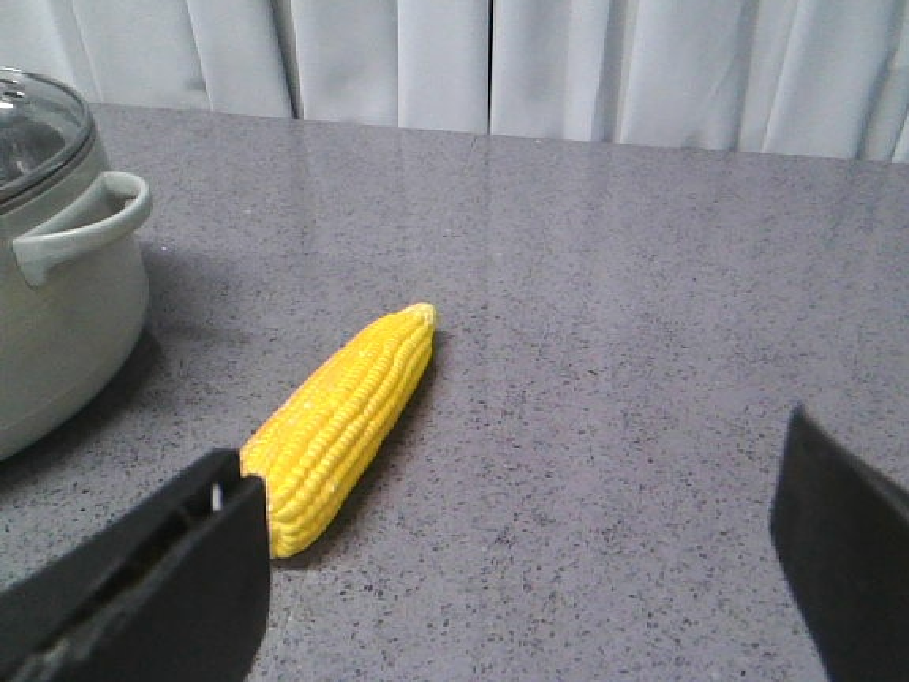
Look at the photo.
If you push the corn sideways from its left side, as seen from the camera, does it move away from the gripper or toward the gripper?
toward the gripper
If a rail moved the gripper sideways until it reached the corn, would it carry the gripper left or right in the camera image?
left
